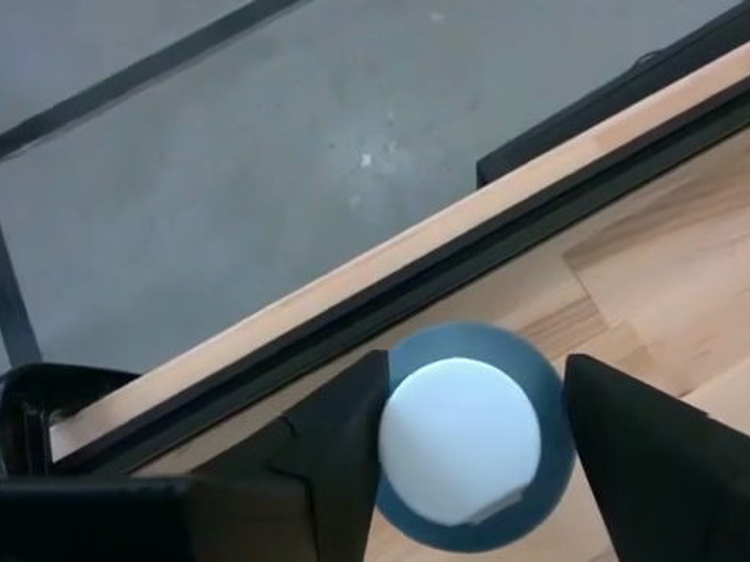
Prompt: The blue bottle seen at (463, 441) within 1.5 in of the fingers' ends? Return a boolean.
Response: True

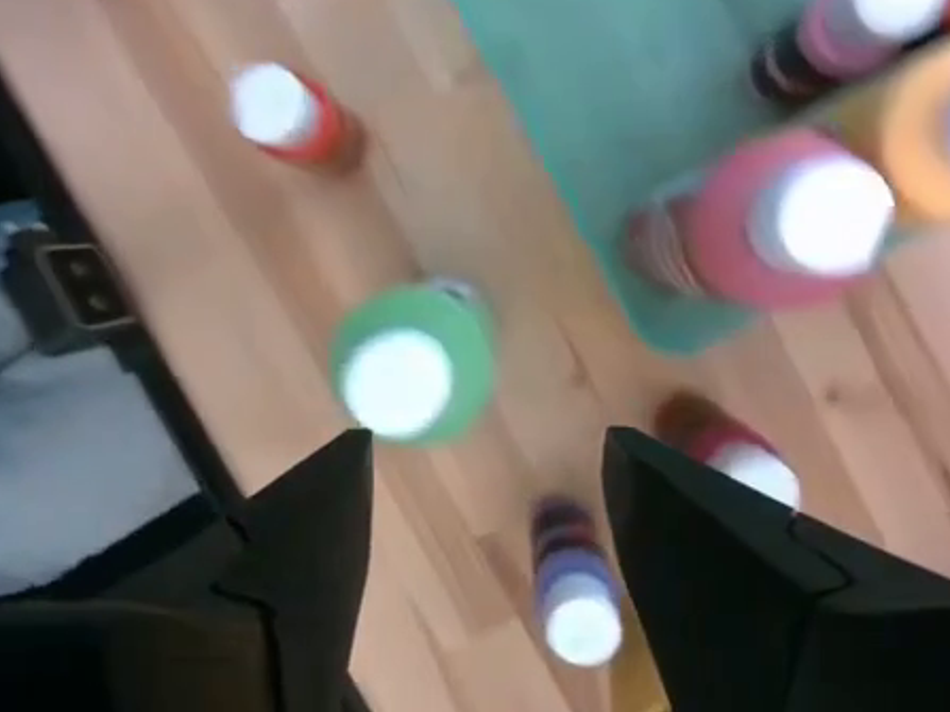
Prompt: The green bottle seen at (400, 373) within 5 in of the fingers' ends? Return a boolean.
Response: True

